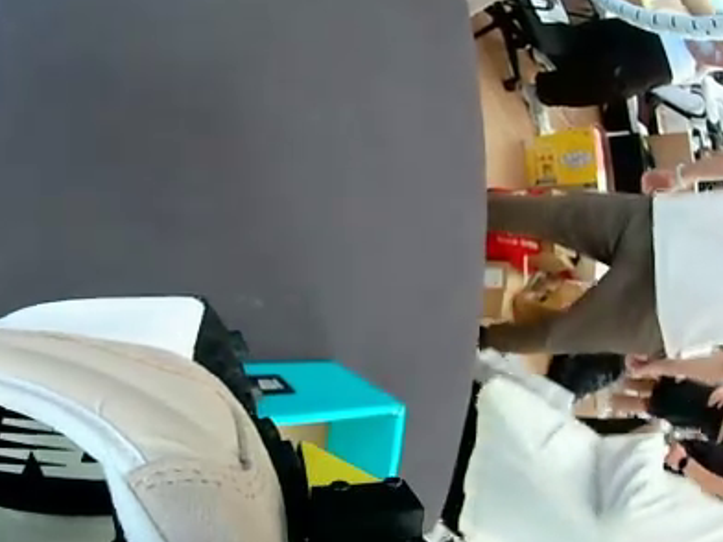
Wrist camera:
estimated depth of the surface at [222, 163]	36.7 centimeters
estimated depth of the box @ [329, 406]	29.5 centimeters
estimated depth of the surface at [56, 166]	28.3 centimeters
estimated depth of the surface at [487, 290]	156.1 centimeters
